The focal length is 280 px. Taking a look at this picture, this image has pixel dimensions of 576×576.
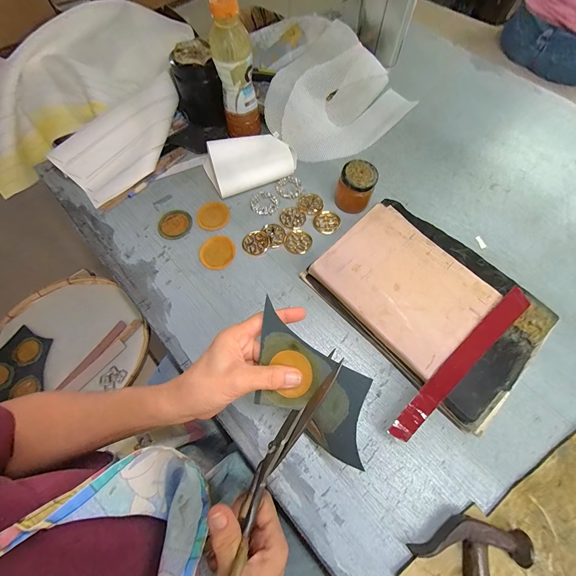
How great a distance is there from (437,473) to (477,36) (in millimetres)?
1583

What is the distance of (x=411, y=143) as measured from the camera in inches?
21.69

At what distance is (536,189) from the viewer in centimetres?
51.2

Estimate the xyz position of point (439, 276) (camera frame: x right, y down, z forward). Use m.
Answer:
(0.217, -0.016, 0.398)

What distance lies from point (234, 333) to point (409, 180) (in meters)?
0.441

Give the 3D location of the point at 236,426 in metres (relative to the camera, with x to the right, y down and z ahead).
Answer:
(-0.068, 0.182, 0.366)

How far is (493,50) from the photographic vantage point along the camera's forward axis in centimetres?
107.8

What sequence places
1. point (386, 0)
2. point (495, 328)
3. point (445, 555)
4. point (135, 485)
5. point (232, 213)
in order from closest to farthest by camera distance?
point (135, 485) < point (445, 555) < point (495, 328) < point (232, 213) < point (386, 0)

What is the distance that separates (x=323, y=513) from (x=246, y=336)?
235 mm

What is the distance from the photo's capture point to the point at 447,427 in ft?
1.182

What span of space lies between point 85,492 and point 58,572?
0.043 metres

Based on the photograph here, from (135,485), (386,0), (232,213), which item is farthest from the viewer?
(386,0)

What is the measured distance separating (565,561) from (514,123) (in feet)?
2.344

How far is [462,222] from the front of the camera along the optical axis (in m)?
0.487

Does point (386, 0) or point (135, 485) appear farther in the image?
point (386, 0)

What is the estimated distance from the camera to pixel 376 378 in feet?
1.269

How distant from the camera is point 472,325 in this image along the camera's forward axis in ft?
1.213

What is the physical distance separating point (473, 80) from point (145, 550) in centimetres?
96.5

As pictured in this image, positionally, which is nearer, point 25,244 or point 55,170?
point 55,170

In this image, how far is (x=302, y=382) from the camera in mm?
282

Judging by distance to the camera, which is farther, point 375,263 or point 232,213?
point 232,213

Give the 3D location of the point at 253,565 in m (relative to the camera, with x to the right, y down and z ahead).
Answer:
(-0.030, 0.240, 0.240)

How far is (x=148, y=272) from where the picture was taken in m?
0.454
